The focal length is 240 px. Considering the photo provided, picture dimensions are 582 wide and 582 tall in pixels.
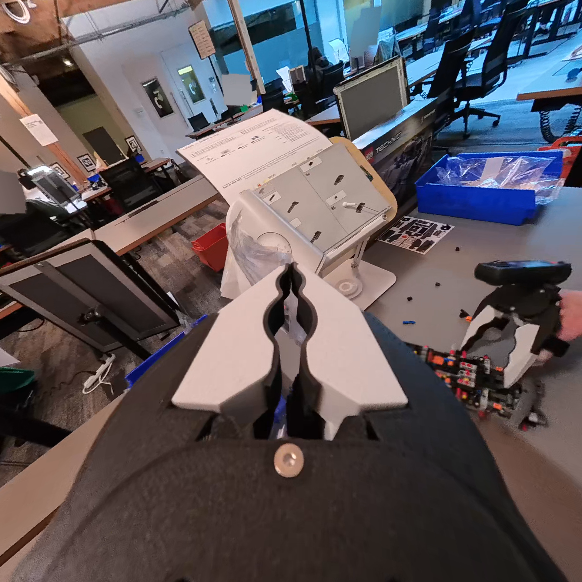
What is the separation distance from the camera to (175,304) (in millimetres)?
2107

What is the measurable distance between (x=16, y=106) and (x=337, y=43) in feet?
18.720

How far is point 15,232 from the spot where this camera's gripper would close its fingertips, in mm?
3872

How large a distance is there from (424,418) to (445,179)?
891 mm

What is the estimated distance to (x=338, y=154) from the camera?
0.551 metres

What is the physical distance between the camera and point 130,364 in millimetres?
1833

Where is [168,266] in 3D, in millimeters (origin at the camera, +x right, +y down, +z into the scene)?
(-1398, -280, 2798)

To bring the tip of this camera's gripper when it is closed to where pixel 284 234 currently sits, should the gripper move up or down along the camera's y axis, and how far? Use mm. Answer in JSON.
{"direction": "up", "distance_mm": 86}

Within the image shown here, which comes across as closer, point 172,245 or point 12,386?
point 12,386

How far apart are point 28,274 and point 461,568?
0.763 m

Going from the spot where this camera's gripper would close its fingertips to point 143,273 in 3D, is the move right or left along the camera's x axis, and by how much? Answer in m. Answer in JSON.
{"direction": "left", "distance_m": 1.127}

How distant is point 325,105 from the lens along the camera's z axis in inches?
149.21

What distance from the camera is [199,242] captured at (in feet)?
7.979

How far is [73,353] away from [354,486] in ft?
9.469

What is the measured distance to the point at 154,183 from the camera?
3.252 metres

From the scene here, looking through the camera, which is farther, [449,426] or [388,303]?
[388,303]

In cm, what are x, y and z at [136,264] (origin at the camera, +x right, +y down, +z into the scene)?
(-114.6, -19.5, 181.1)

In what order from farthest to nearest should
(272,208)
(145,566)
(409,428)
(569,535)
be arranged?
(272,208)
(569,535)
(409,428)
(145,566)

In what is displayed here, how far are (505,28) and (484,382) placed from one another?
357.6 cm

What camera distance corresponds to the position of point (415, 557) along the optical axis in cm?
3.8

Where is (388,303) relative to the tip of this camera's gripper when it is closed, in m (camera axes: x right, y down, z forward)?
(0.232, 0.045, 0.432)

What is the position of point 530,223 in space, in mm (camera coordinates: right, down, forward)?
(618, -175, 629)

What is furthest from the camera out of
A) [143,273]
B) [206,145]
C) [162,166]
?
[162,166]

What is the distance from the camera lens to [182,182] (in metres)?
3.610

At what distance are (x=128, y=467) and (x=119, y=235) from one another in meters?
1.975

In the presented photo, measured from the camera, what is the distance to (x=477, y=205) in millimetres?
665
